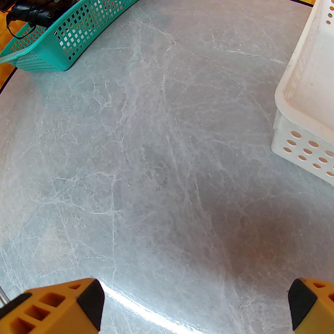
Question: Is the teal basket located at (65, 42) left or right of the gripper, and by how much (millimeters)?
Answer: About 206 millimeters to the left.

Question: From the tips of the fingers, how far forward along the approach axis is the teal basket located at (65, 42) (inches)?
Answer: About 10.4 inches, forward only.

